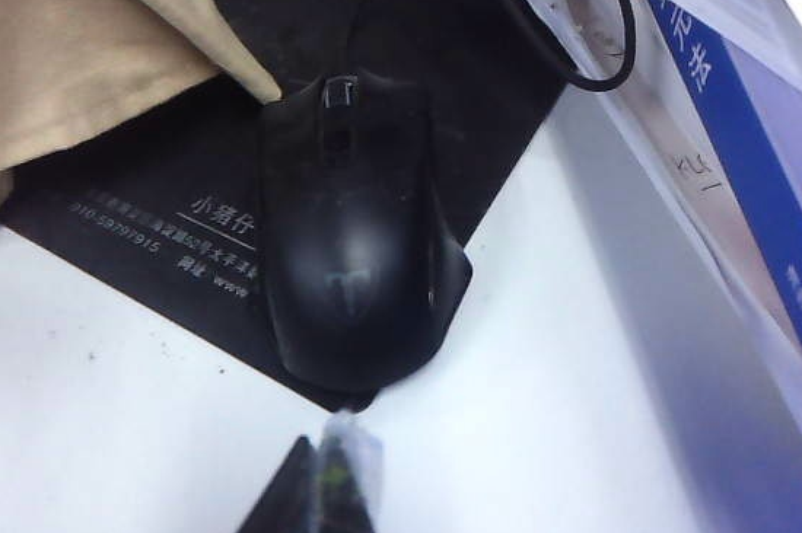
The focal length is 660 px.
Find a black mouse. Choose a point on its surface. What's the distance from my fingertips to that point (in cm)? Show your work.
Where the fingertips would meet: pixel (316, 445), depth ≈ 9.6 cm
Black mouse: pixel (349, 232), depth ≈ 18.5 cm
Forward = object depth - fingertip depth = 18.5 - 9.6 = 8.9 cm
Right of the fingertips ≈ 0.1 cm
Down from the fingertips ≈ -2.5 cm
Total distance = √(forward² + right² + down²) = √(8.9² + 0.1² + (-2.5)²) = 9.2 cm
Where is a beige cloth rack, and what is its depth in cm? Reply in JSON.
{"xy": [44, 0], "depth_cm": 19.6}
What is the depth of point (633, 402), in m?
0.181
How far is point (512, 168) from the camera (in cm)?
23.7
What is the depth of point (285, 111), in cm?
23.0
